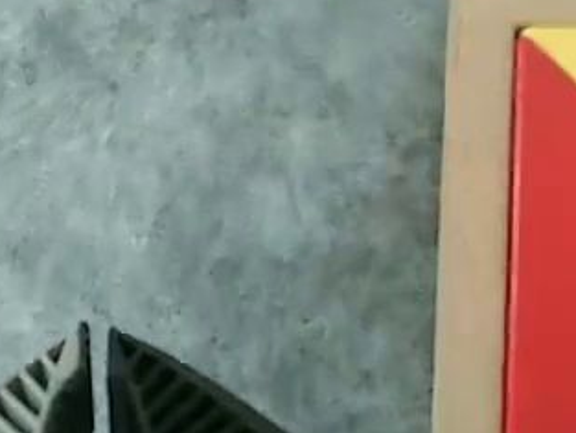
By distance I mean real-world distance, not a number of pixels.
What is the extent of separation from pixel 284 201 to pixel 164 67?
3.7cm

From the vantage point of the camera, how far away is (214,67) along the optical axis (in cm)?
16.6

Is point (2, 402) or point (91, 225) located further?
point (91, 225)

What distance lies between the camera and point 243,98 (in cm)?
16.4

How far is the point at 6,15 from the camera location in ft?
0.559

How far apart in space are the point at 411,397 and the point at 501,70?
59mm

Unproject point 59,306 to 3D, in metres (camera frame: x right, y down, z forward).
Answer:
(-0.044, 0.017, 0.156)

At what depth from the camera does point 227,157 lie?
0.161 meters

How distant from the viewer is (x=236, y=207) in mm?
159

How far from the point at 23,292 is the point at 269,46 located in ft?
0.224

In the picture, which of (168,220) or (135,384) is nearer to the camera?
(135,384)

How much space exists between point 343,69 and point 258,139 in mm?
21

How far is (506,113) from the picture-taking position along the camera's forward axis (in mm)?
151

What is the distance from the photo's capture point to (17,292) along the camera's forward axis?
6.19 inches

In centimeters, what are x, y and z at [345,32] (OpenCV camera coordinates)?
(1.1, -3.6, 16.6)

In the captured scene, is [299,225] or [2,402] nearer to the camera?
[2,402]

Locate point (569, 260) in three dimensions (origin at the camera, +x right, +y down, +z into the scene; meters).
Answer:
(0.046, 0.007, 0.144)

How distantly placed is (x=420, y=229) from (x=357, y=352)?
1.00 inches

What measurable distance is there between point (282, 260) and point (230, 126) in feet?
0.093

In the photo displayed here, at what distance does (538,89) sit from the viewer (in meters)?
0.151

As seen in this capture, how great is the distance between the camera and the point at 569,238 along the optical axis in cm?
14.5
